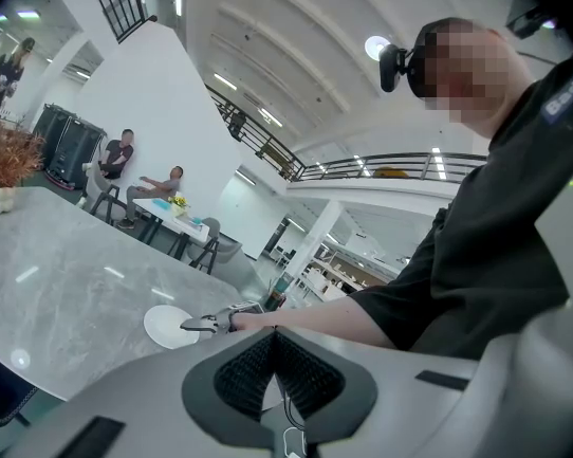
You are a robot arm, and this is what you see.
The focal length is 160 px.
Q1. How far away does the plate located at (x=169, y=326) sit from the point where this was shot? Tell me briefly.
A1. The plate located at (x=169, y=326) sits about 0.31 m away.

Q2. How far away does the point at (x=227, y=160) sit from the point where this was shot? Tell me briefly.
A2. The point at (x=227, y=160) sits about 2.98 m away.

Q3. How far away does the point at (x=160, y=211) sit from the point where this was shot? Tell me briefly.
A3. The point at (x=160, y=211) sits about 1.15 m away.

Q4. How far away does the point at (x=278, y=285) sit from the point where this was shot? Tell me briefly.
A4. The point at (x=278, y=285) sits about 2.70 m away.

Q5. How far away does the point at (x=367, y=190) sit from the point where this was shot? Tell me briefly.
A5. The point at (x=367, y=190) sits about 2.66 m away.

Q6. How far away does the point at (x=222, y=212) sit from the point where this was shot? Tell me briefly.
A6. The point at (x=222, y=212) sits about 5.54 m away.

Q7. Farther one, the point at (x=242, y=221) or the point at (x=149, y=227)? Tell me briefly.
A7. The point at (x=242, y=221) is deeper.

